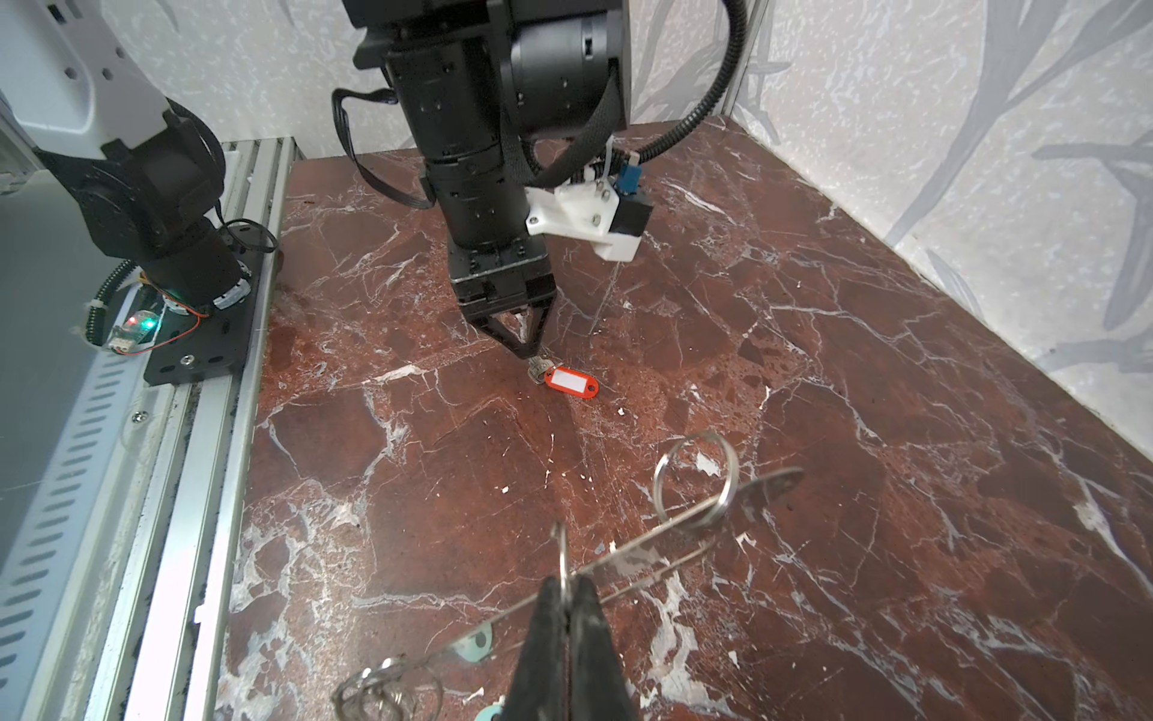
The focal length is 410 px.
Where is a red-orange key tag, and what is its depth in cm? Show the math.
Pixel: (562, 379)
Edge pixels: (545, 374), (598, 390)
Size in the image = √((598 − 545)² + (390 − 374)²) = 55 px
True size ≈ 4.9 cm
Depth = focal length × true size / size in the image = 410 × 4.9 / 55 = 36.5 cm
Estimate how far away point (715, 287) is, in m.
0.448
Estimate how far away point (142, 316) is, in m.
0.376
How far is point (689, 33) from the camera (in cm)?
66.3
